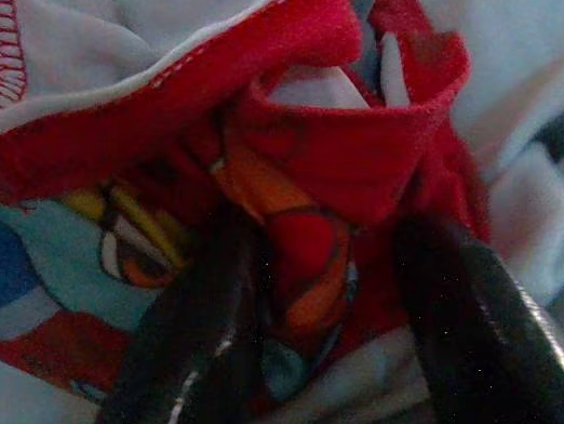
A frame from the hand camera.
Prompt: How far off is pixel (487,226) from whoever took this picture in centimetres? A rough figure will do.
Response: 9

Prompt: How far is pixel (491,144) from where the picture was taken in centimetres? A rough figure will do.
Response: 10

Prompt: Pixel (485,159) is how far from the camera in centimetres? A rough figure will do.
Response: 10

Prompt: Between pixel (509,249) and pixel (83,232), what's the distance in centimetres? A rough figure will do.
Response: 8

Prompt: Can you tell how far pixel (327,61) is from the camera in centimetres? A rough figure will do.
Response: 8

